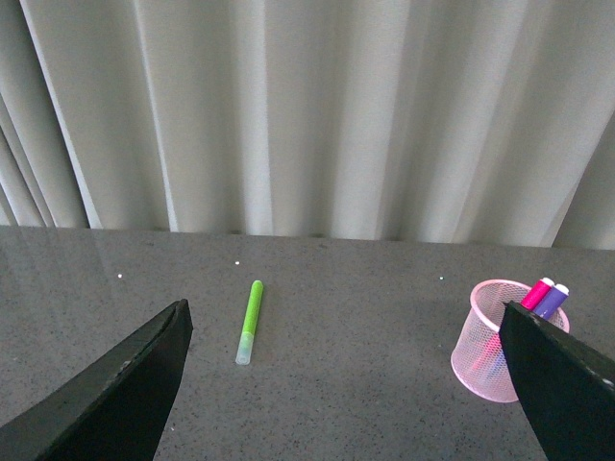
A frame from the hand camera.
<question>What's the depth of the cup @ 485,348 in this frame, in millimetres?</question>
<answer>Somewhere near 379 millimetres.</answer>
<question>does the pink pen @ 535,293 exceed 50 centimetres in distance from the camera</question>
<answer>No</answer>
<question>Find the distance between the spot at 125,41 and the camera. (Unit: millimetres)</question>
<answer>Depth: 517 millimetres.</answer>
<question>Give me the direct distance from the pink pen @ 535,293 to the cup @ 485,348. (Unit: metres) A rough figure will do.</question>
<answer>I'd say 0.07 metres.</answer>
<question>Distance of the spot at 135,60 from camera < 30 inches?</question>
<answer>Yes</answer>
